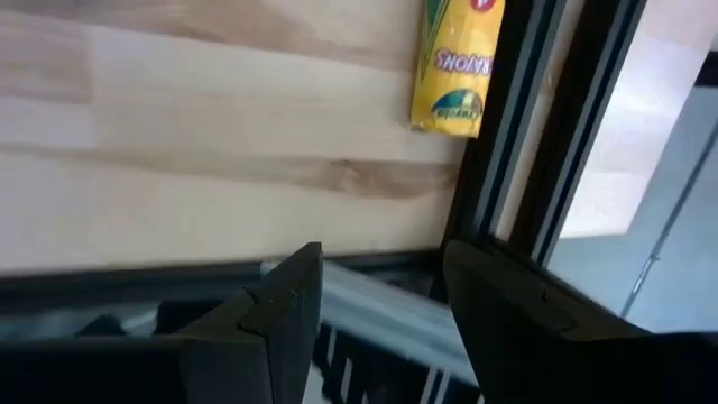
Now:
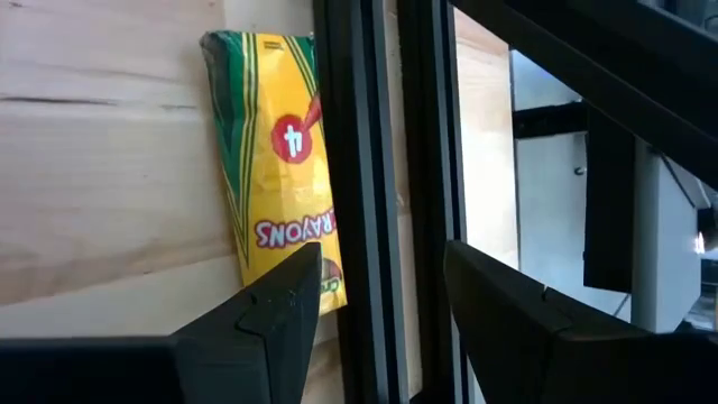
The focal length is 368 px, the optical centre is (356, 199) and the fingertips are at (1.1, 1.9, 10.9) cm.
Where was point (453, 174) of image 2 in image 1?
[607, 72]
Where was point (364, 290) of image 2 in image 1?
[492, 131]
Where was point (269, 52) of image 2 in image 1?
out of view
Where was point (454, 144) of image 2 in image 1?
[621, 40]
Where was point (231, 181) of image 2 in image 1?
[429, 13]
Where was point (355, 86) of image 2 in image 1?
out of view
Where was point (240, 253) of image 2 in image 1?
[419, 72]
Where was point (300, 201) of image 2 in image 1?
[473, 41]
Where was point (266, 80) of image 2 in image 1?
out of view
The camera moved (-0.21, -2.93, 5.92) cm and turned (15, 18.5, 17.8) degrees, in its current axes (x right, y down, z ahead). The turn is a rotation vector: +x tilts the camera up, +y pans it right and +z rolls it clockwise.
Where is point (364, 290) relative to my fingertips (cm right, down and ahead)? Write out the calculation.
Same point in image 1: (492, 131)
Lens distortion: small
Without the rotation = (492, 131) rotated by (-15, -18.5, -17.8) degrees = (357, 211)
Parallax in y = 211 − 290 = -79 px
Pixels from centre = 211 − 199 = 12 px
Depth = (focal length × move down − pixels from centre × move ahead) / parallax = (368 × (-2.93) − 12 × 5.92) / (-79) = (-1078.24 − 71.04) / (-79) = -1149.28 / (-79) = 14.5 cm
Right of the camera = (x − centre x) × depth / focal length = (364 − 356) × 14.5 / 368 = 0.3 cm
Down from the camera = (y − centre y) × depth / focal length = (290 − 199) × 14.5 / 368 = 3.6 cm
From the fingertips = (right, down, depth) − fingertips = (0.3, 3.6, 14.5) − (1.1, 1.9, 10.9) = (-0.8, 1.7, 3.6) cm
Between the fingers? no
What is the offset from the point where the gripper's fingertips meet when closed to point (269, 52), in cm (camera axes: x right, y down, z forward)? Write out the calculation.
Same point in image 1: out of view, so can't triangulate
Depth ≈ 11.2 cm
Right of the camera = (x − centre x) × depth / focal length = (269 − 356) × 11.2 / 368 = -2.6 cm
Down from the camera = (y − centre y) × depth / focal length = (52 − 199) × 11.2 / 368 = -4.5 cm
From the fingertips = (right, down, depth) − fingertips = (-2.6, -4.5, 11.2) − (1.1, 1.9, 10.9) = (-3.7, -6.4, 0.3) cm
Between the fingers? no
